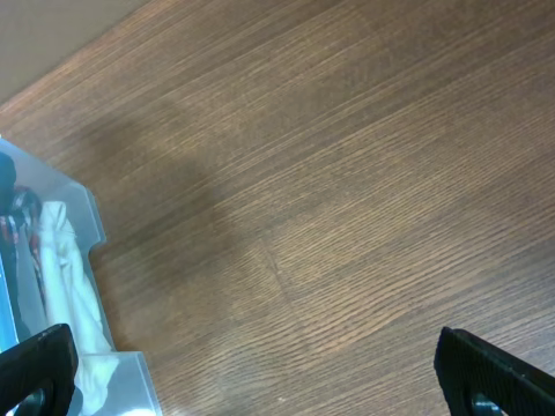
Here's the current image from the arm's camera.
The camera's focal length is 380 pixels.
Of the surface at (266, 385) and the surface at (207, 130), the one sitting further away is the surface at (207, 130).
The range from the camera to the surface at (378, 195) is 291 millimetres.
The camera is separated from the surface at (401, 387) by 258 millimetres.
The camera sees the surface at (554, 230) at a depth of 259 millimetres.
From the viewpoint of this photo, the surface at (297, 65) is 333 millimetres away.
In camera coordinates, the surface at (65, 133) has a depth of 376 millimetres.
